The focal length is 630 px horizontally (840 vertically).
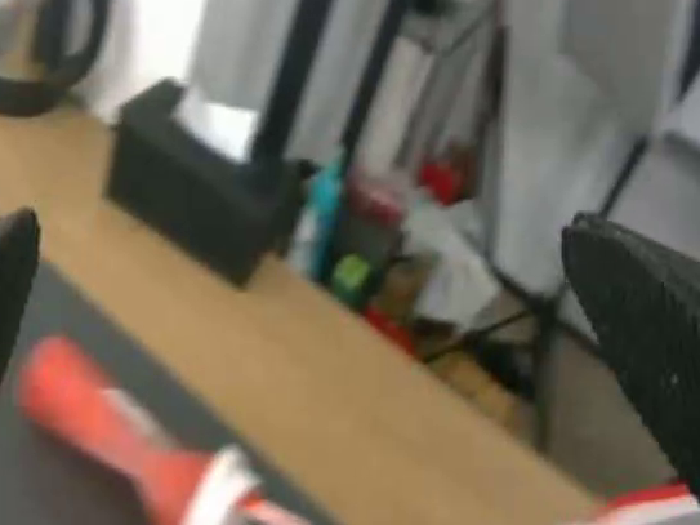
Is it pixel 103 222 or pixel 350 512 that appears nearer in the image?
pixel 350 512

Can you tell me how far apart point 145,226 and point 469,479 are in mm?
434

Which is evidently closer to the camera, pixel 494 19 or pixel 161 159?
pixel 161 159

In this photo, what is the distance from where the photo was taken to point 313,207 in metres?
1.09

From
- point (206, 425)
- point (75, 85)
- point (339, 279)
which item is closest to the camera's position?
point (206, 425)

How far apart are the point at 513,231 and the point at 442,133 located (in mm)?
495

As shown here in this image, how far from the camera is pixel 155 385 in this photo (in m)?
0.59

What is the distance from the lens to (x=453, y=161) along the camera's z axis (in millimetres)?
2988

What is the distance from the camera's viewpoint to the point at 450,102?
2785mm

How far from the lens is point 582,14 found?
1.78m

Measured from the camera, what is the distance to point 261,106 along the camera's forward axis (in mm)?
1032

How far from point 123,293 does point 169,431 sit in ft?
0.49

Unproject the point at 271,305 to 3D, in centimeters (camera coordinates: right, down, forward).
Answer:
(-9.8, 3.9, 76.4)

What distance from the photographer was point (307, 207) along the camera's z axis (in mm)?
1084

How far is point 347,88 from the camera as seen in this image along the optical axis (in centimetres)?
140.4

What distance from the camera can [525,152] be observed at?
301.7cm

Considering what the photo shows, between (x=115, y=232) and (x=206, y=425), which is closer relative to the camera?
(x=206, y=425)

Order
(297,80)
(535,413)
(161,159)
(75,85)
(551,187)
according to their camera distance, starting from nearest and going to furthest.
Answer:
1. (161,159)
2. (75,85)
3. (297,80)
4. (535,413)
5. (551,187)

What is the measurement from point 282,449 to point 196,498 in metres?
0.19

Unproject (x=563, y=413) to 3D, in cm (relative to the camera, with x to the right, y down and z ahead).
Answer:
(82.0, 44.1, 265.4)

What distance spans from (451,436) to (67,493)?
443 mm

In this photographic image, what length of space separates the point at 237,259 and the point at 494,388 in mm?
1720

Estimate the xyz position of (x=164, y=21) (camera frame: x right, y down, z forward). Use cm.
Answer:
(-24.2, -23.6, 78.3)
